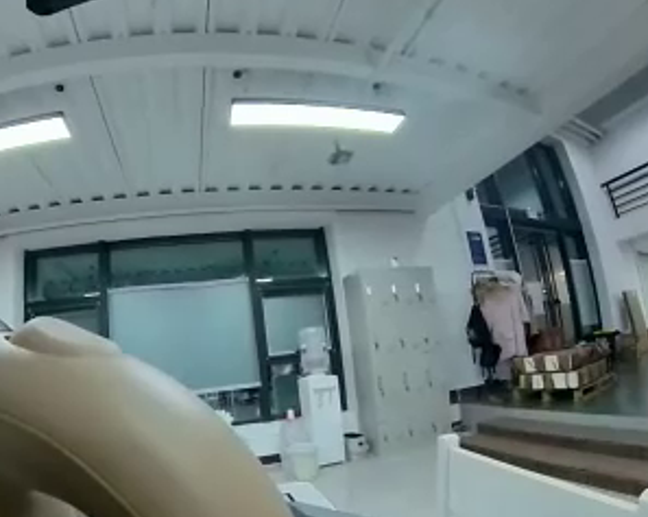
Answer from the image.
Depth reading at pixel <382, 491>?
6.7 feet.
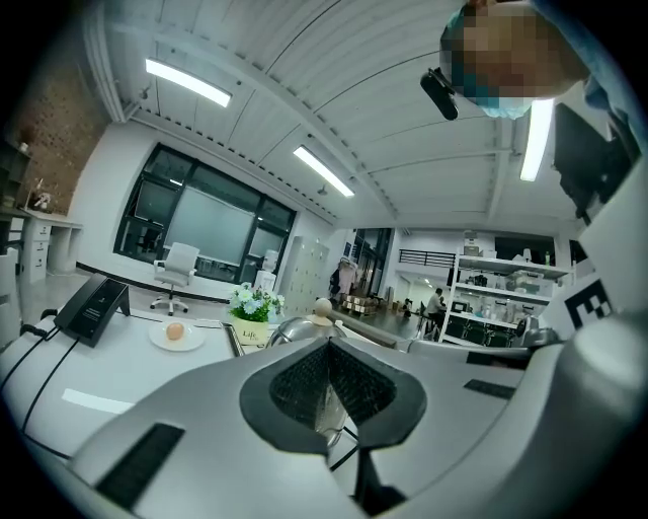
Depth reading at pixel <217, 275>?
9.2 feet.
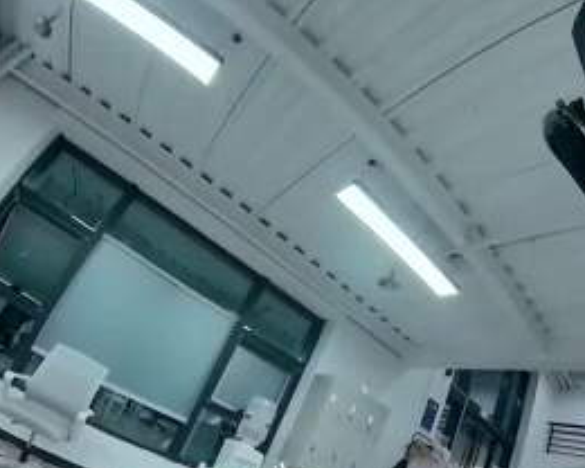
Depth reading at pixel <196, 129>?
9.5 feet.
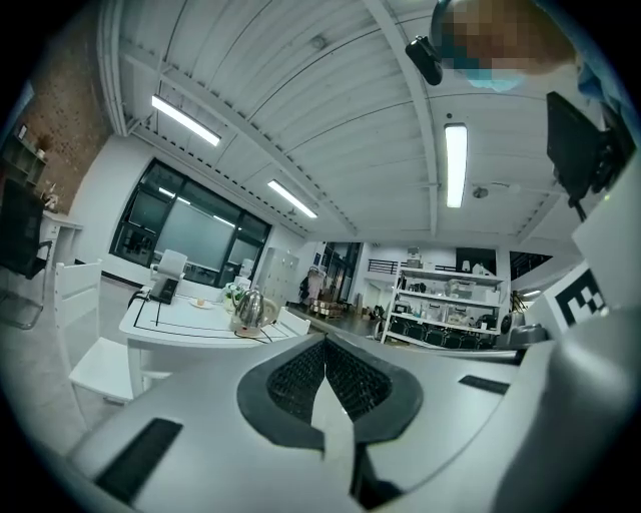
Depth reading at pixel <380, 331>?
10.3 feet.
